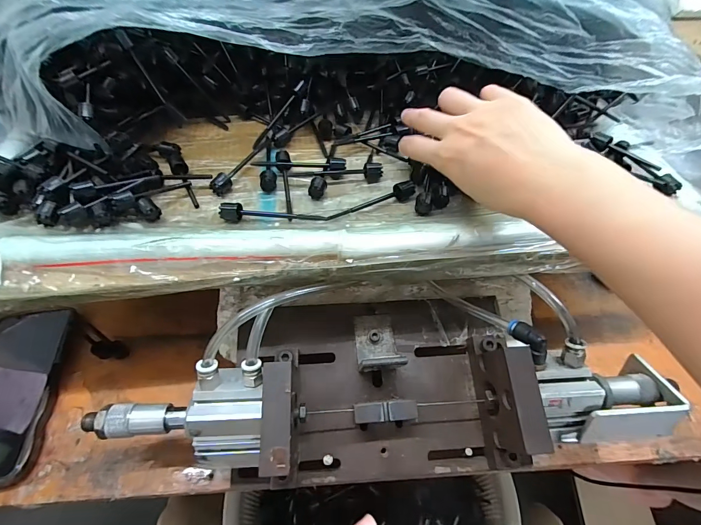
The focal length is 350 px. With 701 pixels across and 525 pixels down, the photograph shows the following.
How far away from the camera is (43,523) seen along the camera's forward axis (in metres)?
0.990

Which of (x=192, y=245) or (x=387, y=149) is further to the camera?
(x=387, y=149)

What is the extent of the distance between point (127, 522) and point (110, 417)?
1.326 meters

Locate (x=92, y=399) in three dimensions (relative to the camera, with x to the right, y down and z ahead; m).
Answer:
(-0.246, 0.131, 0.335)

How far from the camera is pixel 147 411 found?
265 mm

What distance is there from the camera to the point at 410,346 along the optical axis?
0.326m

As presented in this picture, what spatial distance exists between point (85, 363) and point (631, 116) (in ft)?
2.080

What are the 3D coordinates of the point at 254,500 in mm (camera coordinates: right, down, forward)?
(-127, 314, 464)

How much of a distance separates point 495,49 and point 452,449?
36.7 cm

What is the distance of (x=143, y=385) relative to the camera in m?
0.348

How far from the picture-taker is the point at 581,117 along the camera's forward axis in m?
0.395

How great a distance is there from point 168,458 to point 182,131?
1.043ft

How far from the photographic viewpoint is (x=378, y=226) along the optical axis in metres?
0.282

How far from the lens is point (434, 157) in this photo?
10.65 inches

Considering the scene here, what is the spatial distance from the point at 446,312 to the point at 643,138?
0.264 metres

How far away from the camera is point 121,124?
1.083 ft

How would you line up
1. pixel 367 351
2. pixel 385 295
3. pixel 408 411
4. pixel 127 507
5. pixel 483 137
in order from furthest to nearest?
pixel 127 507 → pixel 385 295 → pixel 367 351 → pixel 408 411 → pixel 483 137

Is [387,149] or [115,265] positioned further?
[387,149]

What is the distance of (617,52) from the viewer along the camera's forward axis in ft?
1.091

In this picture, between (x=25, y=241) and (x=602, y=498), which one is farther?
(x=602, y=498)

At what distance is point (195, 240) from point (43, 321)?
0.289 metres

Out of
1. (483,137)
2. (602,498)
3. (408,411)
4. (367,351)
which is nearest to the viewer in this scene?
(483,137)

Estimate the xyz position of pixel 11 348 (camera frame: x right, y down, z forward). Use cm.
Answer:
(-35.6, 9.1, 36.7)
